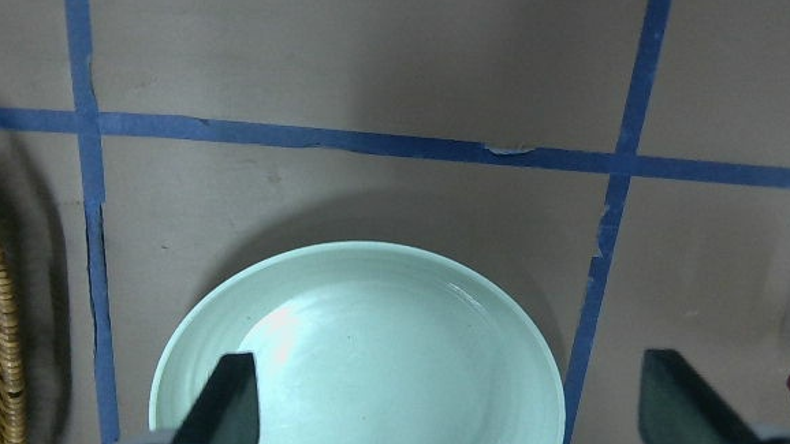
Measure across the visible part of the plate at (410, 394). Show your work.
True span ≈ 19.0 cm
Edge pixels: (152, 392), (562, 392)
Span in pixels = 562 - 152 = 410 px
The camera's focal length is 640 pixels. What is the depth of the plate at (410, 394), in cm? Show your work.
Distance from the camera = focal length × true span / span in pixels = 640 × 19.0 / 410 = 29.7 cm
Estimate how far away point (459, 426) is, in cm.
32.7
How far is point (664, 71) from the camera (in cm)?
27.5
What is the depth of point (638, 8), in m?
0.265
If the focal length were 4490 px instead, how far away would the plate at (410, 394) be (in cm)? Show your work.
Distance from the camera = focal length × true span / span in pixels = 4490 × 19.0 / 410 = 208.1 cm
